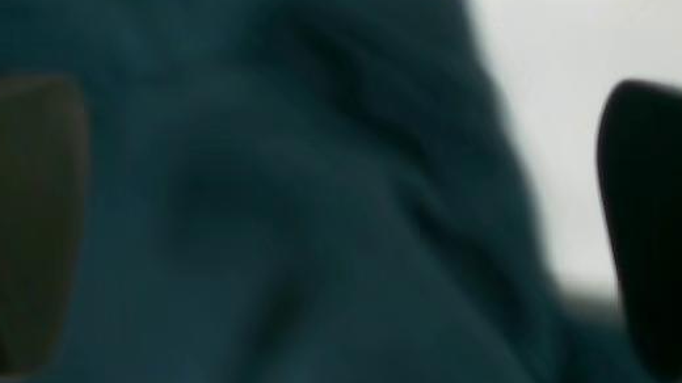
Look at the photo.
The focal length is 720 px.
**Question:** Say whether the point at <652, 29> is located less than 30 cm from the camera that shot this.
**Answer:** Yes

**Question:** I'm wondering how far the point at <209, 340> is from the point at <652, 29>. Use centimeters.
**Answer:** 16.9 cm

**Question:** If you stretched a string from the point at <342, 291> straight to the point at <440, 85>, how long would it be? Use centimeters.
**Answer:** 7.1 cm

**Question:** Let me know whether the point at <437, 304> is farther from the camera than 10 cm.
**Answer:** Yes

